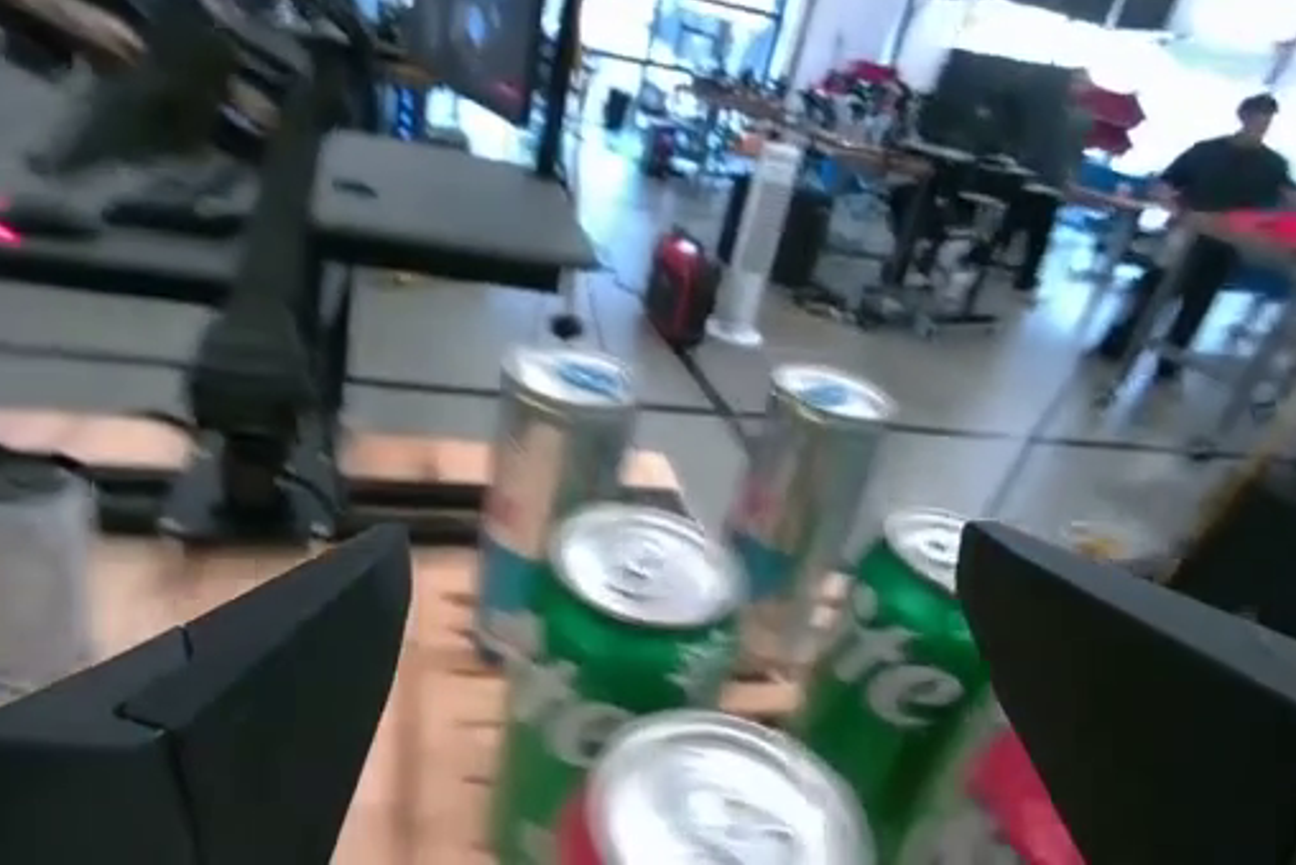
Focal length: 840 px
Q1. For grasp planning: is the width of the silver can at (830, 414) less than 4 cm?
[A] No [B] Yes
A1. A

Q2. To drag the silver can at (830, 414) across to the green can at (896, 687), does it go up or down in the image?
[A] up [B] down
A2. B

